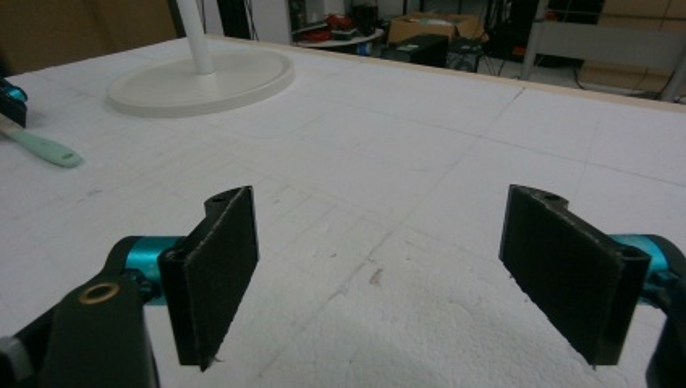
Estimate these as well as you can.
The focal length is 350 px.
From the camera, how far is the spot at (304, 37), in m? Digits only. 2.011
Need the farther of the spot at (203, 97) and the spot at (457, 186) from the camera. spot at (203, 97)
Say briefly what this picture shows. An open two-jawed gripper is held over a mostly empty white work surface, with a cluttered room behind it.
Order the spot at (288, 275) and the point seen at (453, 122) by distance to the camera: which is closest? spot at (288, 275)
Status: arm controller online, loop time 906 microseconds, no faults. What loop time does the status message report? 906 microseconds
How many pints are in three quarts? Six pints
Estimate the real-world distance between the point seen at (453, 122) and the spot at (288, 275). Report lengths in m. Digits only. 0.205
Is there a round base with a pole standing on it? Yes, a round white base with a pole stands toward the back left.
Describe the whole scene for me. Two black gripper pads with blue-green parts behind them face each other over a scuffed white surface marked with faint lines. A round white base with a pole stands toward the back, and something with a pale green handle lies at the left edge. Beyond the surface are a cardboard box, dark equipment, cables and other clutter.
